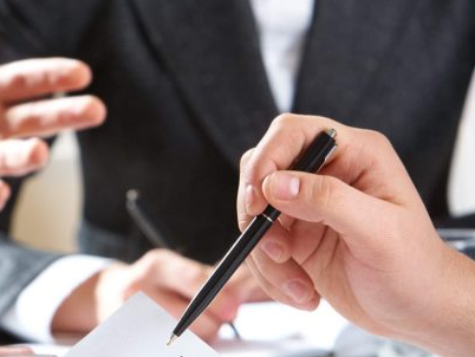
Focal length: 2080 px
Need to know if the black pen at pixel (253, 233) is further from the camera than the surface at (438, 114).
no
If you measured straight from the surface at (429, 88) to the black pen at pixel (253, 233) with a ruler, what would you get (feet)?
3 ft
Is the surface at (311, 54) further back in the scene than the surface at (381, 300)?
yes
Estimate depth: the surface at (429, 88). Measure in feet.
6 ft
